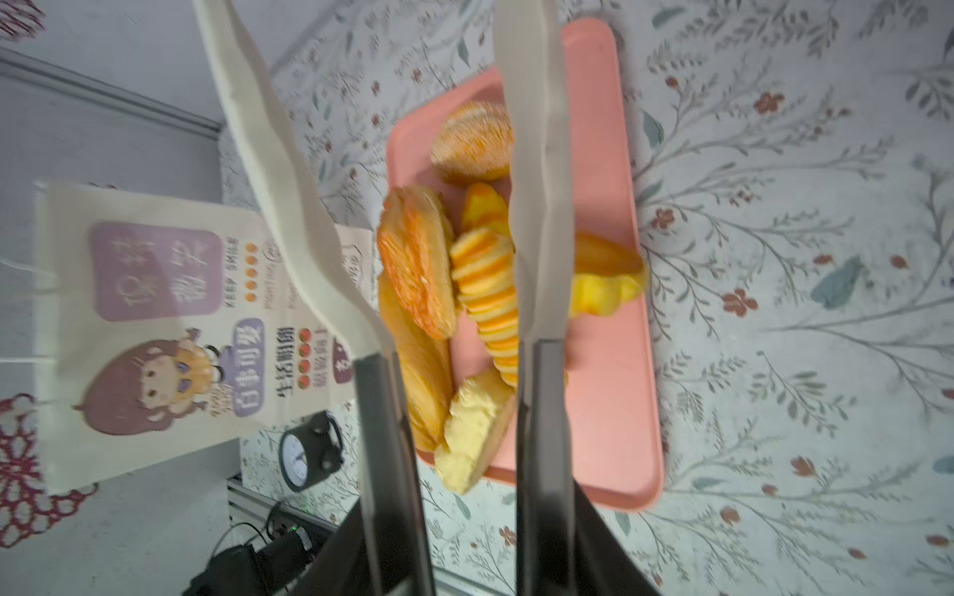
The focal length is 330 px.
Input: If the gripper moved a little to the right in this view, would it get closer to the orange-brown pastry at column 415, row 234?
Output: no
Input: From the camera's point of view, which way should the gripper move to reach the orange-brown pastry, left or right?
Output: left
